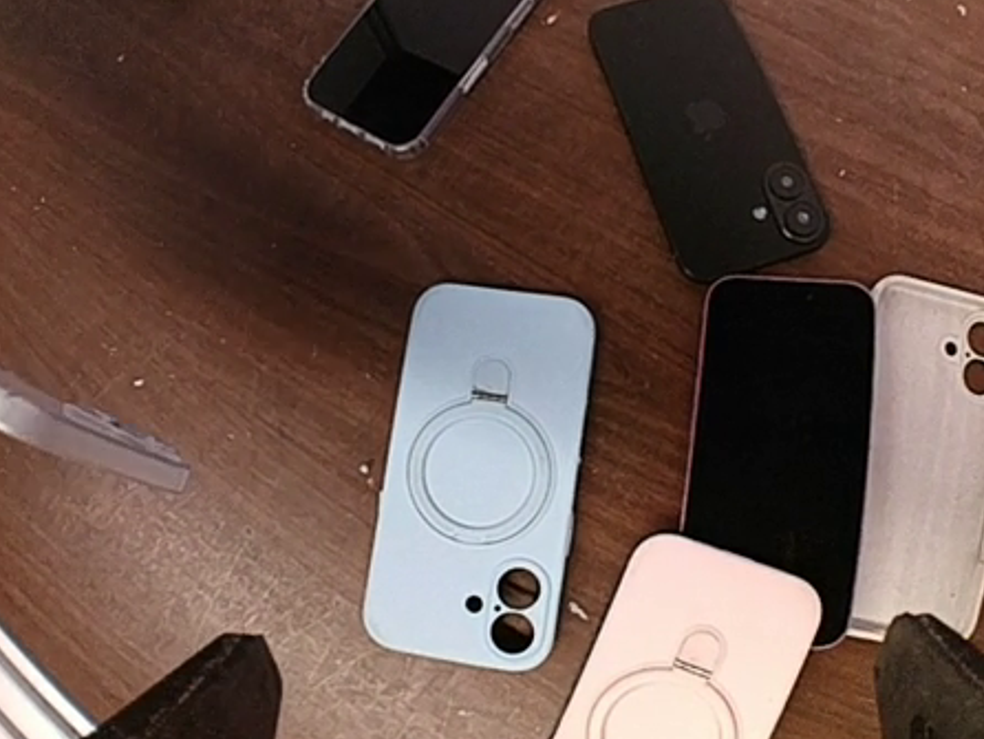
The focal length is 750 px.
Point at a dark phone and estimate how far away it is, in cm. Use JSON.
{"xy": [724, 173], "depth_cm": 32.1}
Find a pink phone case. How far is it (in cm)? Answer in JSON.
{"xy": [700, 647], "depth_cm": 24.7}
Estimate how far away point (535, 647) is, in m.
0.257
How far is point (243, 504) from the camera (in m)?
0.292
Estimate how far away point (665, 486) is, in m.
0.288
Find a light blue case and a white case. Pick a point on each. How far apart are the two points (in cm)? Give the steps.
Light blue case: pixel (495, 380), depth ≈ 29.3 cm
White case: pixel (940, 437), depth ≈ 28.2 cm
Difference in the image plane ≈ 18.7 cm
Depth difference = 29.3 - 28.2 = 1.1 cm
Total distance = sqrt(difference in the image plane^2 + depth difference^2) = sqrt(18.7^2 + 1.1^2) = 18.7 cm
